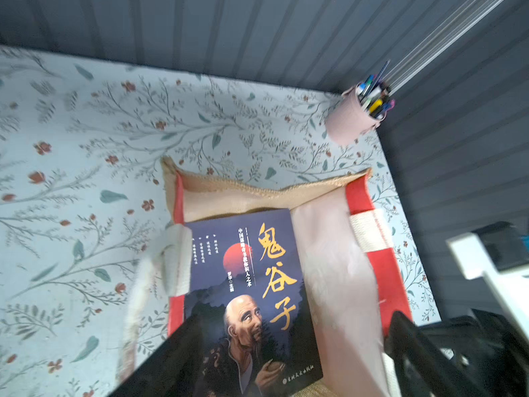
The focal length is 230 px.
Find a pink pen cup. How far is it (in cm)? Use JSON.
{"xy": [349, 121], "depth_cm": 52.0}
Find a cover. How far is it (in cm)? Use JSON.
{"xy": [246, 298], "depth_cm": 26.0}
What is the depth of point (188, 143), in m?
0.40
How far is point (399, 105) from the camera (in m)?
0.65
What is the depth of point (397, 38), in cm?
51.3
